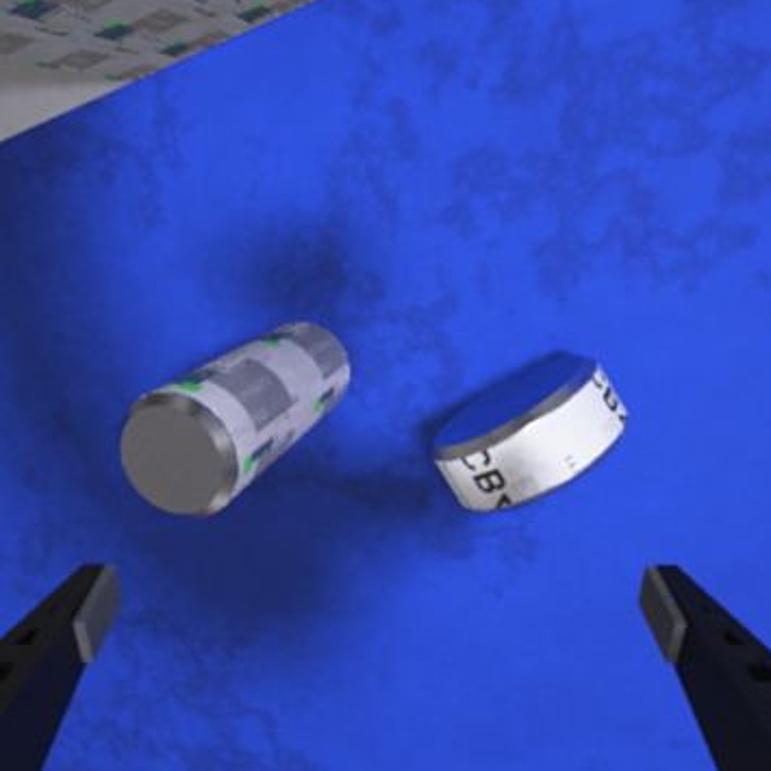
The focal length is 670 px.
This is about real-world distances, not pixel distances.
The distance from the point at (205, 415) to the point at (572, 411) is 14 cm.
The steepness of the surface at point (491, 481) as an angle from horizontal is 17 degrees.
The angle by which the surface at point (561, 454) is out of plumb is 65 degrees.
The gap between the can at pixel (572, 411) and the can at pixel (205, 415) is 6 cm.
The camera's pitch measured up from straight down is 25 degrees.
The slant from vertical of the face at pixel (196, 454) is 90 degrees.
